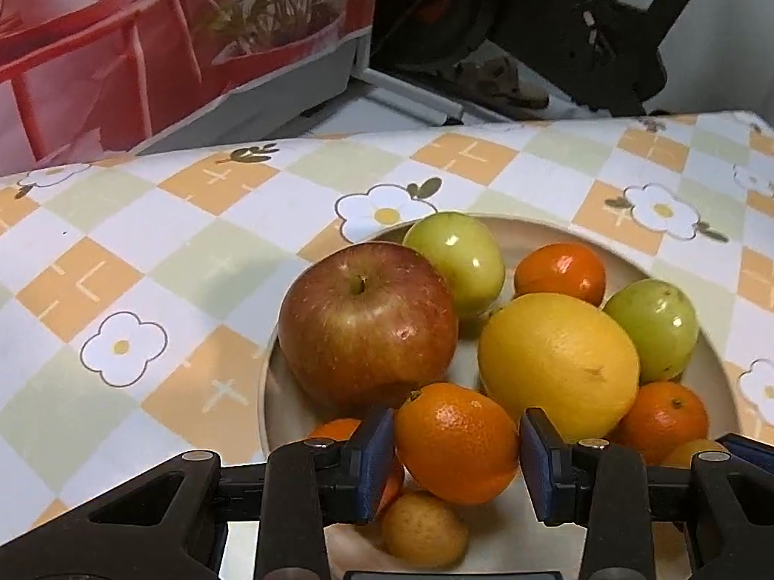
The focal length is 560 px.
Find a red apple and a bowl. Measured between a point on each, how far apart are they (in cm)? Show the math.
Red apple: pixel (367, 335), depth ≈ 17.9 cm
Bowl: pixel (711, 384), depth ≈ 22.9 cm
Gap in the image plane ≈ 14.7 cm
Depth gap = 22.9 - 17.9 = 5.0 cm
Distance = sqrt(gap in the image plane^2 + depth gap^2) = sqrt(14.7^2 + 5.0^2) = 15.5 cm
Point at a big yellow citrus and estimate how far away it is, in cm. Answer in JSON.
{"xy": [557, 366], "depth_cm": 18.2}
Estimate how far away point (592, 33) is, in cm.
97.0
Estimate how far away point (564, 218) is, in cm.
32.7
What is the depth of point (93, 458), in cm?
18.3
